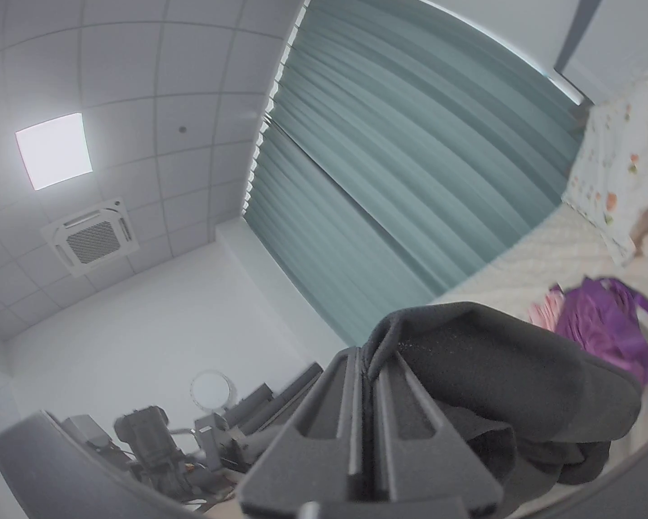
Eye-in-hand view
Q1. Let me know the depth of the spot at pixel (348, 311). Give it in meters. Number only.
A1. 2.77

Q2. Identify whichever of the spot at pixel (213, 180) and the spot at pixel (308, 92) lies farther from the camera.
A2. spot at pixel (213, 180)

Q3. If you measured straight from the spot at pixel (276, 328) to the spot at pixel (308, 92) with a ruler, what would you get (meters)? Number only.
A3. 2.85

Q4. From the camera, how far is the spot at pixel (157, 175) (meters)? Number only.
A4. 2.08

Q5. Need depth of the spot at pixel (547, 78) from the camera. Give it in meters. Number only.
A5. 0.67

